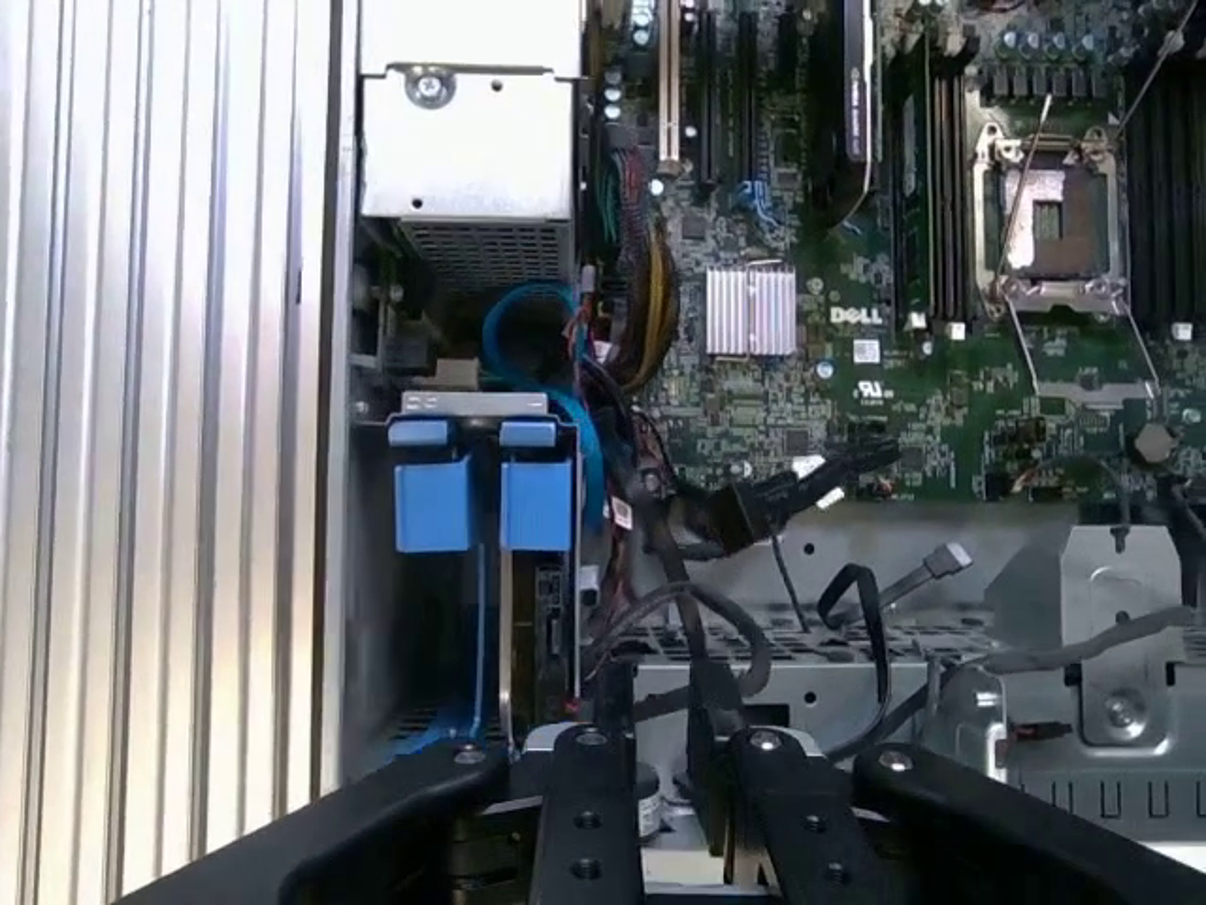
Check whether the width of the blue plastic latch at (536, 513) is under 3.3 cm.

yes

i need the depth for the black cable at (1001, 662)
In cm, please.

25.1 cm

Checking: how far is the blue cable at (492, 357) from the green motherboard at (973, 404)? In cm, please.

24.2 cm

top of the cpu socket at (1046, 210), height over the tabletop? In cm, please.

2.3 cm

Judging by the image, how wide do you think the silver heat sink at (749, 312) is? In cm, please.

4.3 cm

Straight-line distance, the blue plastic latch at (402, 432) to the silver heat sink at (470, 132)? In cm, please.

9.1 cm

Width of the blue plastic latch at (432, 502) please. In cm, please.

2.2 cm

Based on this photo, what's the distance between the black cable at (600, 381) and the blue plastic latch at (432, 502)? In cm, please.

9.1 cm

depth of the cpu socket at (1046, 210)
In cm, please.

37.4 cm

